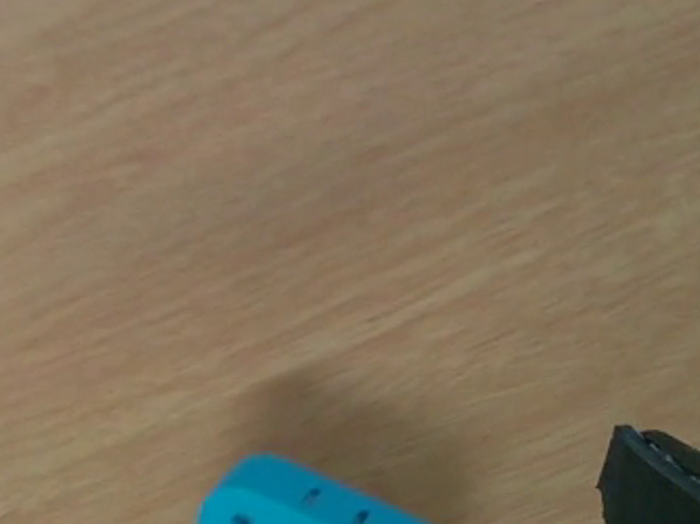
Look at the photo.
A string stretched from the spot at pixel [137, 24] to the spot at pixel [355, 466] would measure 17.9 cm.
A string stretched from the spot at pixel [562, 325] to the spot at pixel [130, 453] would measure 13.4 cm.
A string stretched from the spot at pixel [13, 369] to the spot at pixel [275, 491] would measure 11.6 cm.
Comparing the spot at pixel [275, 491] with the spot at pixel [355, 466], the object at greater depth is the spot at pixel [355, 466].
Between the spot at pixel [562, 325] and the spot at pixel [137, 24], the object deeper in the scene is the spot at pixel [137, 24].
